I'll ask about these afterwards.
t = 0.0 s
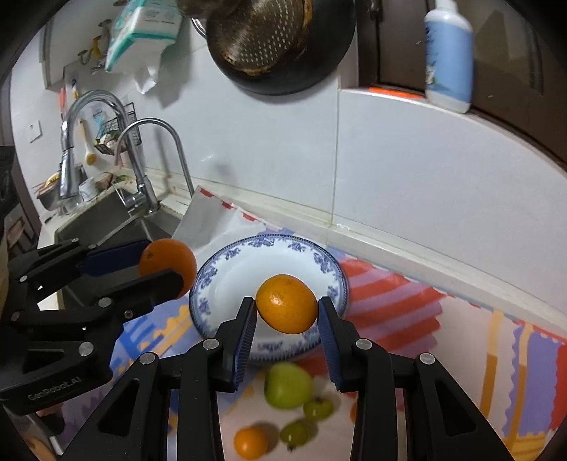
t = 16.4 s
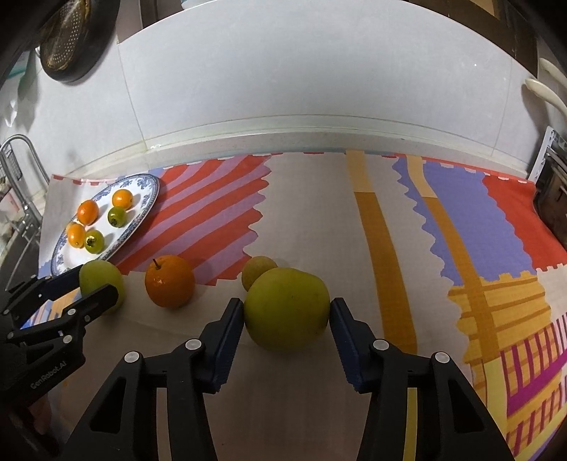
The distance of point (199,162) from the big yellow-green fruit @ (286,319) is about 272 mm.
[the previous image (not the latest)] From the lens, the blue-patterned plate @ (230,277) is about 318 mm away.
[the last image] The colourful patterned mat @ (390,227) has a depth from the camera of 191 mm.
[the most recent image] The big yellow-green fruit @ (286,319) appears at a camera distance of 102 mm.
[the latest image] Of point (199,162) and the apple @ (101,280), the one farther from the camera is point (199,162).
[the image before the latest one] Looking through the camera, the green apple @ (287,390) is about 163 mm away.
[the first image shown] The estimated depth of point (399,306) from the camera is 265 mm.
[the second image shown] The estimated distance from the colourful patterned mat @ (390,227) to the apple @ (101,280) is 265 mm.
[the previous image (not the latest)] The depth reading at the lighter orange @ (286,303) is 105 mm.
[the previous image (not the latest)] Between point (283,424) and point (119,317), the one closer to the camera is point (119,317).
